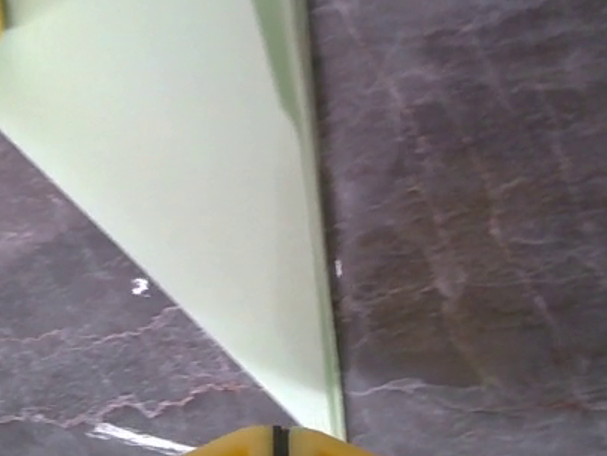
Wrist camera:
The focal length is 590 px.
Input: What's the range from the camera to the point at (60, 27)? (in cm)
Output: 10.4 cm
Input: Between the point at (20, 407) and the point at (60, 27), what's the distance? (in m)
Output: 0.099 m
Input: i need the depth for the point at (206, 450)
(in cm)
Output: 8.0 cm
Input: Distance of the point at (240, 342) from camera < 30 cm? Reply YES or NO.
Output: YES
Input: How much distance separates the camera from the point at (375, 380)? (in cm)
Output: 10.7 cm
